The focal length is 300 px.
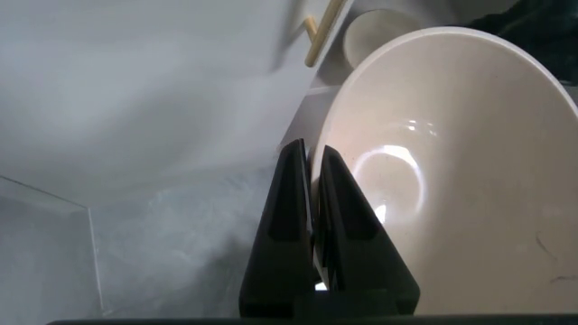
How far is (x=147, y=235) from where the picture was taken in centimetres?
68.5

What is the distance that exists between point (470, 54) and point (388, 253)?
0.11m

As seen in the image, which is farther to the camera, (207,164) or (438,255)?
(207,164)

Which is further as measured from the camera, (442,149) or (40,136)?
(40,136)

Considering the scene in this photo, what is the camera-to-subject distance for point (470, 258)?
15.8 centimetres

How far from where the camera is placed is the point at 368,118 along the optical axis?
150 millimetres

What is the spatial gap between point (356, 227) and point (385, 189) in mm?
96

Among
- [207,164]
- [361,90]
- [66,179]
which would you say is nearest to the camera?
[361,90]

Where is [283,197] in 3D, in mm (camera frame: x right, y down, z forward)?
(-2, 9, 86)

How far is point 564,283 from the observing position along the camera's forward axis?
0.430 ft

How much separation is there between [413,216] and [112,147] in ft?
1.17

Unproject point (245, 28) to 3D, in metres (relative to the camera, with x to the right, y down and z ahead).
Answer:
(-0.037, -0.110, 0.237)

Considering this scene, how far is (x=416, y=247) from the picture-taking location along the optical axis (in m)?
0.17

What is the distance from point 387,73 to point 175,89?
0.22 metres

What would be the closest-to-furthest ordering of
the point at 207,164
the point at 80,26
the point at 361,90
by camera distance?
the point at 361,90 → the point at 80,26 → the point at 207,164

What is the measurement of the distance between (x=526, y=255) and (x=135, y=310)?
735 millimetres

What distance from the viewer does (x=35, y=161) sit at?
13.21 inches

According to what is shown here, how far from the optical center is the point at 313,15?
0.824ft

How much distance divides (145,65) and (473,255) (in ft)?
0.87

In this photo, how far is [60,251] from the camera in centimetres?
52.7

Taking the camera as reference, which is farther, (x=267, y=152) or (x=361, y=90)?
(x=267, y=152)

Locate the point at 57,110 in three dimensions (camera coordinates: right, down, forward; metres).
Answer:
(-0.209, -0.049, 0.260)

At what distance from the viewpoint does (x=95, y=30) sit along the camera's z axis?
18.9 cm
